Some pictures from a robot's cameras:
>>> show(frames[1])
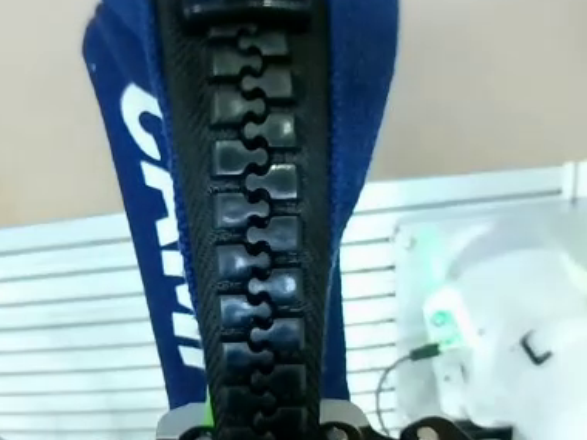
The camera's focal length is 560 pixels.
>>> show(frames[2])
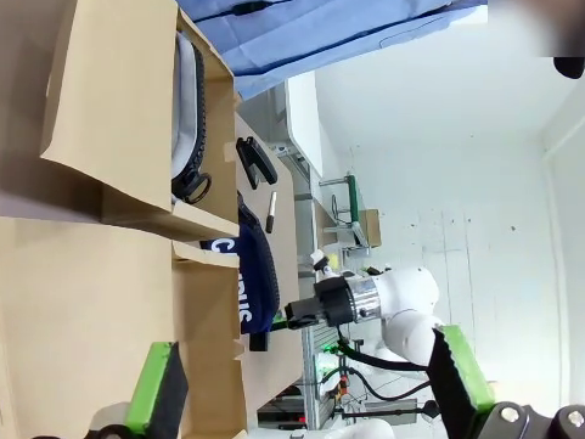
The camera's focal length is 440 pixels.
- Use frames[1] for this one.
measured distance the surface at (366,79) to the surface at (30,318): 0.548 m
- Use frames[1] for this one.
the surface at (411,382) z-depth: 0.577 m
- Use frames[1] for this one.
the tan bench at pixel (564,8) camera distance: 0.320 m
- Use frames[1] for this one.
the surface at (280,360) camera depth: 0.082 m
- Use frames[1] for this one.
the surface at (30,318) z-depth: 0.542 m
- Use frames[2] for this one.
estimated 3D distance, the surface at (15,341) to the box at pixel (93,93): 0.172 m
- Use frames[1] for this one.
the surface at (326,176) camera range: 0.077 m
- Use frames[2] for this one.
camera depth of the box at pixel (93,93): 0.271 m
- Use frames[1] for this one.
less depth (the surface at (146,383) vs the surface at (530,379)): The surface at (530,379)
